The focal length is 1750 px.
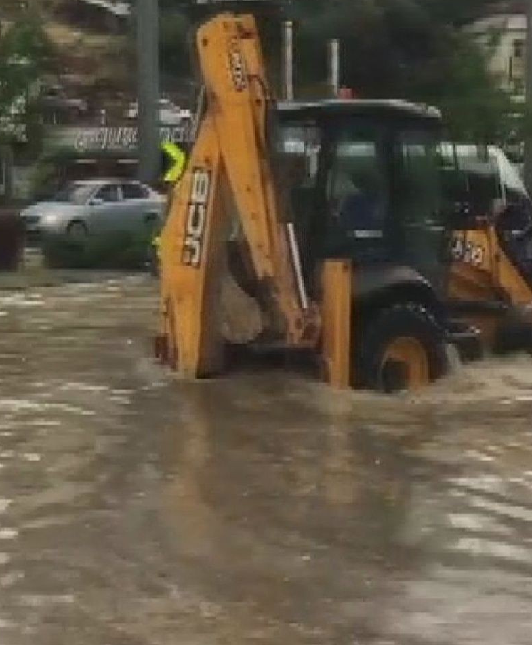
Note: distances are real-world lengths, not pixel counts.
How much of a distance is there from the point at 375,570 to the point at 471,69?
71.0 ft

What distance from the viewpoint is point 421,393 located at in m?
13.8

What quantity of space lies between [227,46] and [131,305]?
26.1 ft

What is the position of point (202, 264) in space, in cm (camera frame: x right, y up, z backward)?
(-50, 46, -1377)

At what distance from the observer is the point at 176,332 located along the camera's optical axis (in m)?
14.3

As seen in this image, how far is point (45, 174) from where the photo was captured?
125 feet

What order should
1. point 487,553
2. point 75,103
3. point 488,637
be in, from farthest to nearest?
point 75,103 > point 487,553 > point 488,637

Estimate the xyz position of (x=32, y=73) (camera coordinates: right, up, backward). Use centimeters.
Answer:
(-376, 401, -2826)

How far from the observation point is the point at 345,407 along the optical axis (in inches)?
517

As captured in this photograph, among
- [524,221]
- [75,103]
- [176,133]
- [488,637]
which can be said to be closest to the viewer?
[488,637]

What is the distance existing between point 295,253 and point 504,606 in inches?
238

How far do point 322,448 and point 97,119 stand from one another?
134 ft

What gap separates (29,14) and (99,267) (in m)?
6.28

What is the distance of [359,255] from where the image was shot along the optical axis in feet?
46.0

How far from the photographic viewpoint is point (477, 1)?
165 ft

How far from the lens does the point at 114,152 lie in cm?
4546

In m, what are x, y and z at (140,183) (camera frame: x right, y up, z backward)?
(-2.39, 2.65, -33.39)

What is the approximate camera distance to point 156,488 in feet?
34.0

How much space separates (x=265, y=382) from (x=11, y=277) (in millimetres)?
11838

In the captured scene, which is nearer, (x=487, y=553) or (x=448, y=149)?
(x=487, y=553)

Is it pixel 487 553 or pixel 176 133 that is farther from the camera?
pixel 176 133

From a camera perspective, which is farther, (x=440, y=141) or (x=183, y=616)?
(x=440, y=141)

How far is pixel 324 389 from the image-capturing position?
540 inches
